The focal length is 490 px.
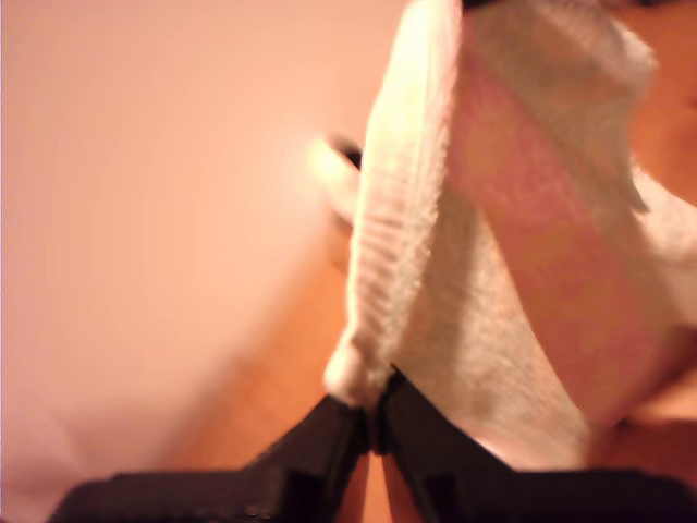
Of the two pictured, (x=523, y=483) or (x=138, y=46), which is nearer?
(x=523, y=483)

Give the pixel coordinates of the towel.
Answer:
(490,218)

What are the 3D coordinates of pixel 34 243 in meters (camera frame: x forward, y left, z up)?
(0.384, 0.253, 0.022)

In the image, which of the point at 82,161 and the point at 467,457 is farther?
the point at 82,161

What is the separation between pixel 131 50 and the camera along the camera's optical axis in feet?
1.25

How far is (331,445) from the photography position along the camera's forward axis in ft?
0.29

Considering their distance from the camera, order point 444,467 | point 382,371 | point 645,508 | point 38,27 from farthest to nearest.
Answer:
1. point 38,27
2. point 382,371
3. point 444,467
4. point 645,508

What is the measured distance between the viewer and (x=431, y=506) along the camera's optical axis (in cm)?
7.0

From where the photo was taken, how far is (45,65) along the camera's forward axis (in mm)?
354

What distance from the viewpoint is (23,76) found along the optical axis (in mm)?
350

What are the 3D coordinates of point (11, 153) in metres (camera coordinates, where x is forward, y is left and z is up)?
(0.355, 0.251, 0.085)

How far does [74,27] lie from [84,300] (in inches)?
8.33

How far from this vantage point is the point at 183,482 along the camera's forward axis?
5.7 centimetres

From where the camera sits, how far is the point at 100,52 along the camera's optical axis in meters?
0.37

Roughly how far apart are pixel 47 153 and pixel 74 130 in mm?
26

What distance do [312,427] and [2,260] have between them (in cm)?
38.5

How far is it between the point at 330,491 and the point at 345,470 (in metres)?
0.01

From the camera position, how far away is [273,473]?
5.8cm
